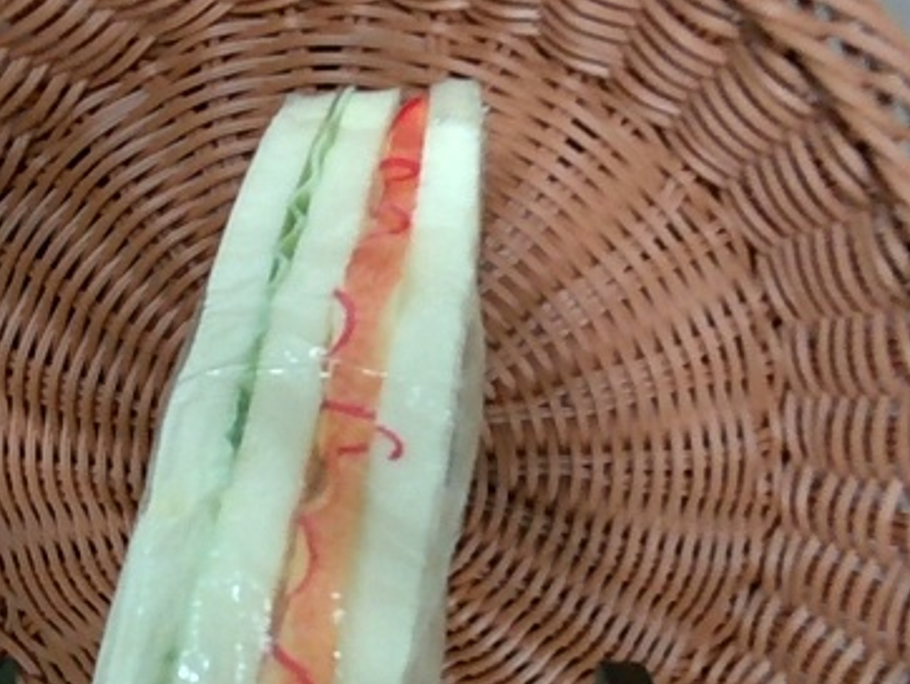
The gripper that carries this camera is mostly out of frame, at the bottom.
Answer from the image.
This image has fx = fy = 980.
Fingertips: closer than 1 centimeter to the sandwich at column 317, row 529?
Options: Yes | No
No
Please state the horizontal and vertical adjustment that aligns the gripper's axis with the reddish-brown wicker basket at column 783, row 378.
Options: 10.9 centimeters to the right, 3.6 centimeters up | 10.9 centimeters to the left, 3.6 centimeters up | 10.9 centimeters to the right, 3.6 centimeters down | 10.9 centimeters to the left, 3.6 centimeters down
10.9 centimeters to the right, 3.6 centimeters up
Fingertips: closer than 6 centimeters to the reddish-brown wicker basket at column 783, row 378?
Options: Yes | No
No
